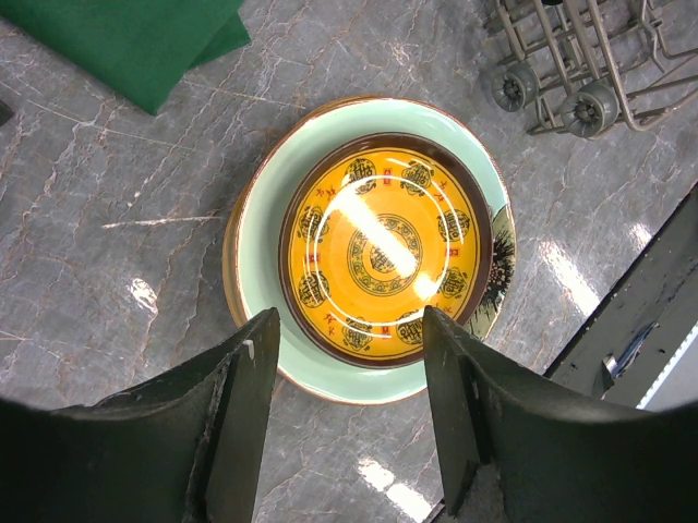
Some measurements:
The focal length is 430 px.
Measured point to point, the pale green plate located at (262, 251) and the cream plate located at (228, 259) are 2.0 cm apart.
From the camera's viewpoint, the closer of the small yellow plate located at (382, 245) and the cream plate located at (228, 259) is the cream plate.
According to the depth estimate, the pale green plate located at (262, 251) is 24.8 cm from the camera.
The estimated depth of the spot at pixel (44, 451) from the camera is 4.2 cm.
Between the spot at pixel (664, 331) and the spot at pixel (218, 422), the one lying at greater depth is the spot at pixel (664, 331).
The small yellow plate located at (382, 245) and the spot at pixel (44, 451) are 24.8 cm apart.
